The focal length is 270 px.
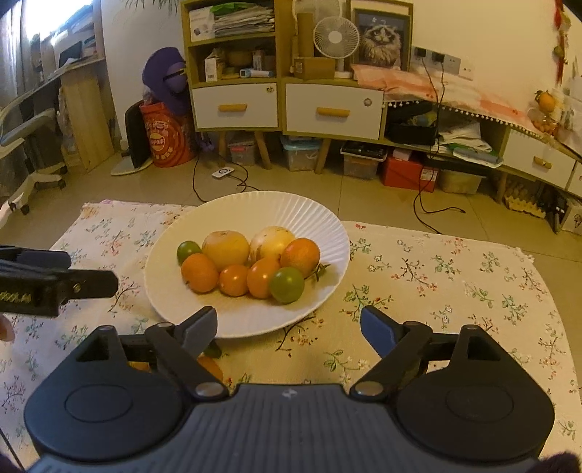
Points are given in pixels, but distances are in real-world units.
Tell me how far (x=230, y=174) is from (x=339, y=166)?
1.560 ft

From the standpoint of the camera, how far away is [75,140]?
1.167 m

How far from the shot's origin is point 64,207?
105.4 centimetres

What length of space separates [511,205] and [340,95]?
92.2 cm

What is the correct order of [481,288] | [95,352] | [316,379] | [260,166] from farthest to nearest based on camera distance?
[260,166] > [481,288] > [316,379] > [95,352]

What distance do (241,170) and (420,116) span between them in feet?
2.539

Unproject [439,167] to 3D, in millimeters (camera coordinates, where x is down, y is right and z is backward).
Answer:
(-319, 602, -926)

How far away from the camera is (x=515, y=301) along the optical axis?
0.244 m

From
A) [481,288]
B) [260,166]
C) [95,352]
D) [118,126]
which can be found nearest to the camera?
[95,352]

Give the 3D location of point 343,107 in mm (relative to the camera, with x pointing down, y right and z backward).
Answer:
(-507, 200, -878)

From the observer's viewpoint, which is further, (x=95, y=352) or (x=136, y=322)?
(x=136, y=322)

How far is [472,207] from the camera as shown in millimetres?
947

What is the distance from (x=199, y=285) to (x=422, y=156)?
3.354 ft

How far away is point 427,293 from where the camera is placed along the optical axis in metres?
0.262

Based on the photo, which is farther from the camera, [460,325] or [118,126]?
[118,126]

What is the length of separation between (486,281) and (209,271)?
322 mm

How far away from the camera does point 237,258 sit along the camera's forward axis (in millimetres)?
267

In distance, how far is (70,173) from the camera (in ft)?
4.417

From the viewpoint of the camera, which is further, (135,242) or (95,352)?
(135,242)

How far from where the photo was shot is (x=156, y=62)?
867 millimetres

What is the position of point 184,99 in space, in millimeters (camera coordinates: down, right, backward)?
(-671, -472, -1035)

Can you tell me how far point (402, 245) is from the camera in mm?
320

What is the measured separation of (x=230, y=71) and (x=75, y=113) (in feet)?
3.453
